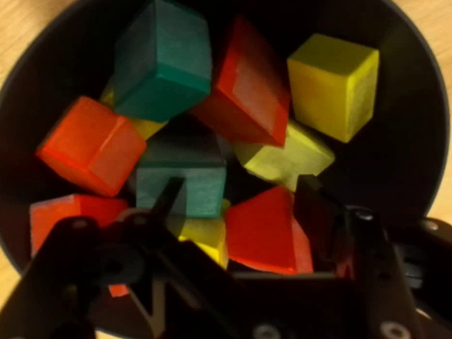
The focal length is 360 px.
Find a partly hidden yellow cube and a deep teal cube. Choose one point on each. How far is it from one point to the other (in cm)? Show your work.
Partly hidden yellow cube: pixel (332, 63), depth ≈ 13.4 cm
Deep teal cube: pixel (164, 60), depth ≈ 11.9 cm
Difference in the image plane ≈ 6.3 cm
Depth difference = 13.4 - 11.9 = 1.5 cm
Distance = √(difference in the image plane² + depth difference²) = √(6.3² + 1.5²) = 6.5 cm
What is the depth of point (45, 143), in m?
0.138
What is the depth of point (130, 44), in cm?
13.5
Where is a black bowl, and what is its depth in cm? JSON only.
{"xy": [382, 176], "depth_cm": 15.8}
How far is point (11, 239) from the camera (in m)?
0.138
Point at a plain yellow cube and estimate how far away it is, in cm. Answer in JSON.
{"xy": [146, 126], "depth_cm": 14.9}
